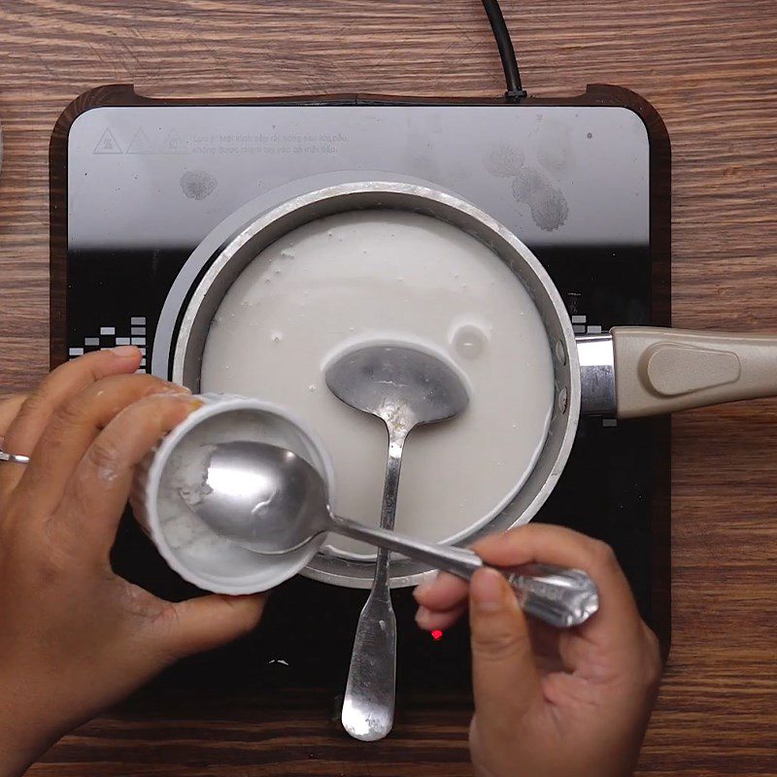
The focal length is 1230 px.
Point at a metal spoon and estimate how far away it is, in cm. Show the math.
Location: (301, 512)
Endpoints: (205, 477), (595, 608)
Span in the image = √((595 − 205)² + (608 − 477)²) = 411 px
Real span ≈ 16.2 cm
Depth = focal length × real span / span in the image = 1230 × 16.2 / 411 = 48.5 cm
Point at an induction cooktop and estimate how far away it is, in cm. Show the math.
Location: (308, 144)
Endpoints: (50, 163), (667, 421)
Span in the image = √((667 − 50)² + (421 − 163)²) = 669 px
Real span ≈ 30.6 cm
Depth = focal length × real span / span in the image = 1230 × 30.6 / 669 = 56.3 cm
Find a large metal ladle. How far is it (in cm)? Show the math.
Location: (399, 410)
Endpoints: (367, 739), (402, 346)
Span in the image = √((402 − 367)² + (739 − 346)²) = 395 px
Real span ≈ 17.3 cm
Depth = focal length × real span / span in the image = 1230 × 17.3 / 395 = 53.9 cm
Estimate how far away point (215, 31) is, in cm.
57.5
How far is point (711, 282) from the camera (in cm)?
57.4
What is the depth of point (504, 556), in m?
0.47
